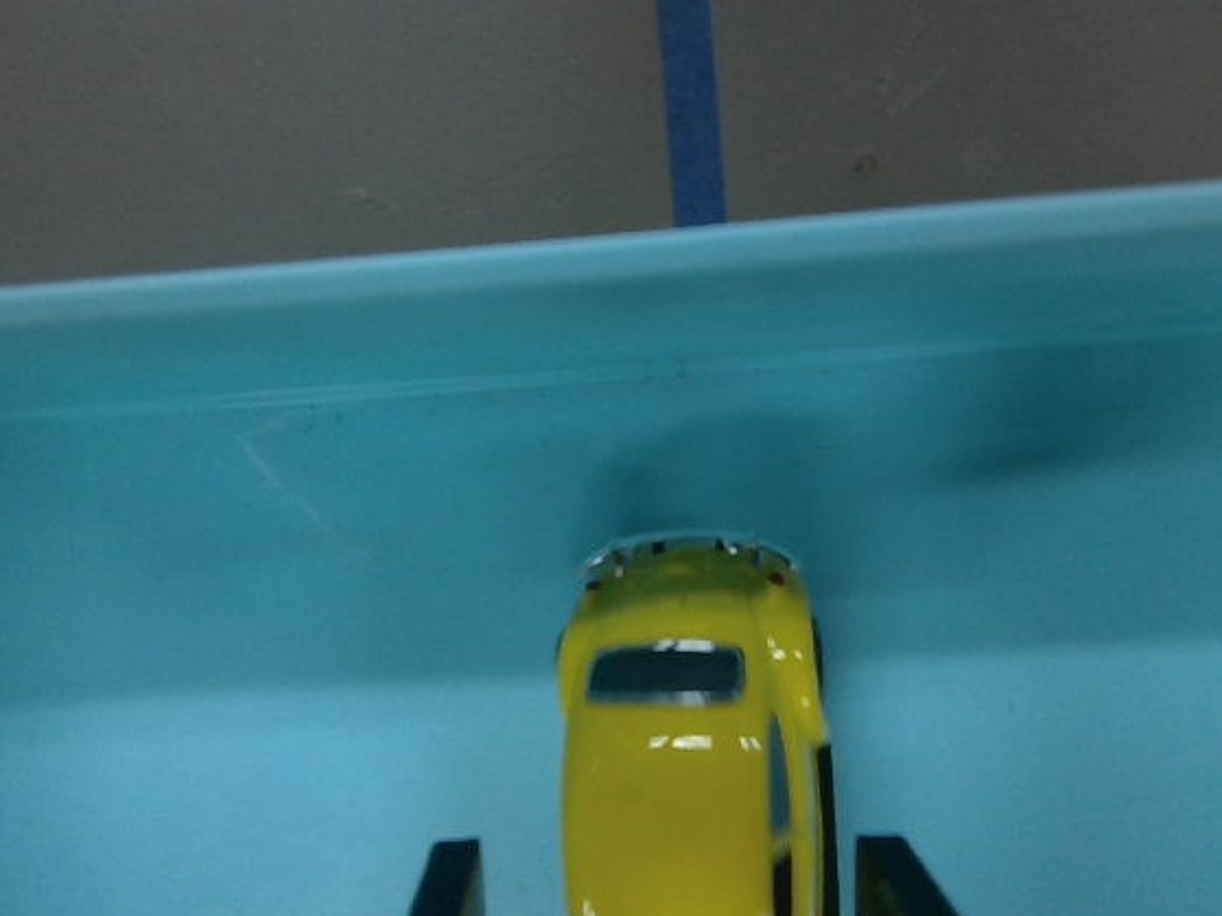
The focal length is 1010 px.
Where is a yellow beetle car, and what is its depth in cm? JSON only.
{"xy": [702, 886], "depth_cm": 15.7}
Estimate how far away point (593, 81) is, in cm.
19.5
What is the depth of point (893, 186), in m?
0.19
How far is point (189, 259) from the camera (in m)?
0.20
